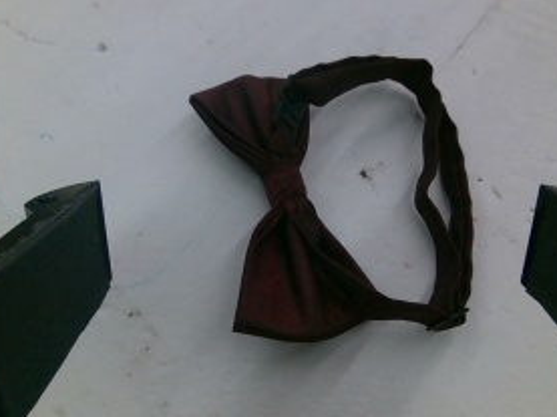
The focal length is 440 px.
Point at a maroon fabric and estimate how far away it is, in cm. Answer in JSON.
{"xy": [308, 293], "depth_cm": 15.8}
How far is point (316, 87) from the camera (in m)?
0.189
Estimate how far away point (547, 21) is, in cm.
24.2
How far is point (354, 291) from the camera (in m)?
0.159
